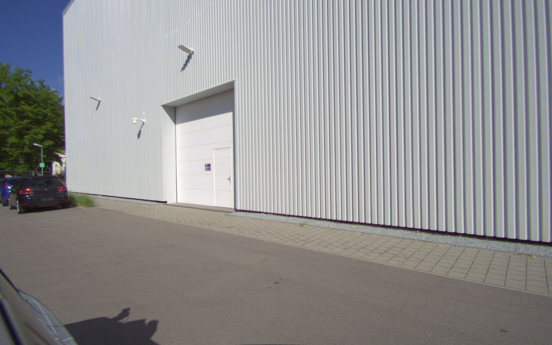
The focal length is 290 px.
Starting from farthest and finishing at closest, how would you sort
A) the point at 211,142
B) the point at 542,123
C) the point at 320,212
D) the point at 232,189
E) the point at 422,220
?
the point at 211,142, the point at 232,189, the point at 320,212, the point at 422,220, the point at 542,123

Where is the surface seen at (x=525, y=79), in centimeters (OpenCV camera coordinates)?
(418, -147, 472)

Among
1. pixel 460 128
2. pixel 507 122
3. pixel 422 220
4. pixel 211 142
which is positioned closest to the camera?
pixel 507 122

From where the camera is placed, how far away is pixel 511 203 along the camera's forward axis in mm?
4902

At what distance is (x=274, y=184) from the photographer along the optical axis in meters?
8.40

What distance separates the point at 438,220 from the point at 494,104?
2.24m

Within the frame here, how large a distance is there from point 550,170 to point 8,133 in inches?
1719

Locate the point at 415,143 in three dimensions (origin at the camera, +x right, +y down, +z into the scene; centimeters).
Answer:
(297, -56, 592)

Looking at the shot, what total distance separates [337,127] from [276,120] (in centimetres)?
205

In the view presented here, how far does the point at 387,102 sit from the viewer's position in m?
6.19

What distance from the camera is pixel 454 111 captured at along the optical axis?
17.7 feet

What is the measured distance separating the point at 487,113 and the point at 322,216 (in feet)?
13.1

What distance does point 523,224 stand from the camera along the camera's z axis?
15.7 feet

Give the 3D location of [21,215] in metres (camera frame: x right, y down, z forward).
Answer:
(-9.90, 1.69, 11.35)

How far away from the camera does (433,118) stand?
5.65 meters

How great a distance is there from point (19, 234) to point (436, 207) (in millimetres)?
10080

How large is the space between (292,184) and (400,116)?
3.25 m

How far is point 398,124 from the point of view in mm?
6095

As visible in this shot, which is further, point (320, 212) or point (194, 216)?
point (194, 216)

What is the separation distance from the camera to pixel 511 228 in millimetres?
4885

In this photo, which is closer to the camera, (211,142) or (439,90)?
(439,90)

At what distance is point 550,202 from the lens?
4535 millimetres

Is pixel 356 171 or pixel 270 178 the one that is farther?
pixel 270 178
